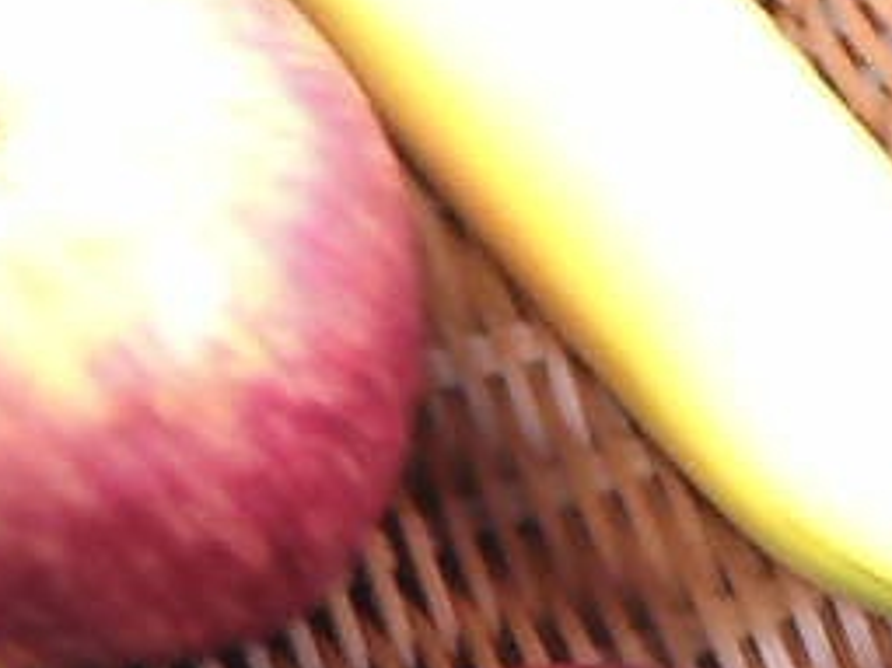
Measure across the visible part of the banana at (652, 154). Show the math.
Actual span ≈ 3.7 cm
Endpoints: (515, 272), (786, 40)
Span in pixels = √((786 − 515)² + (272 − 40)²) = 357 px
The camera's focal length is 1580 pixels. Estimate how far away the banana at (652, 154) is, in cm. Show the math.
Depth = focal length × actual span / span in pixels = 1580 × 3.7 / 357 = 16.4 cm
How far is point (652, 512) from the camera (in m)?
0.19
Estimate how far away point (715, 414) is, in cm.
15.5
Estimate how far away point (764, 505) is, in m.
0.15
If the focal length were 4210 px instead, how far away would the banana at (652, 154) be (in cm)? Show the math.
Depth = focal length × actual span / span in pixels = 4210 × 3.7 / 357 = 43.6 cm
